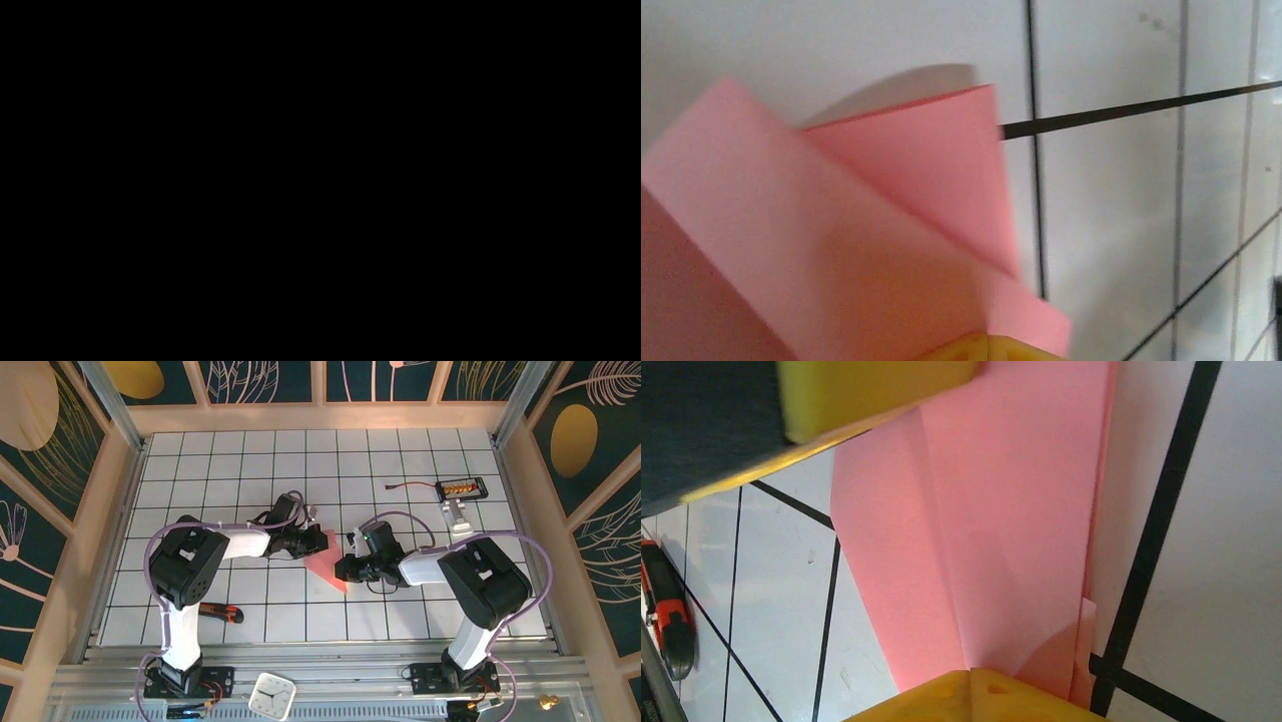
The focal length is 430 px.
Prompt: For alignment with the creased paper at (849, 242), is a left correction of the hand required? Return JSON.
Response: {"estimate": true}

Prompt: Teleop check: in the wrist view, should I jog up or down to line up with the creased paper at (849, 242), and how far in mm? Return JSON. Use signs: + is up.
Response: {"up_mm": 31}

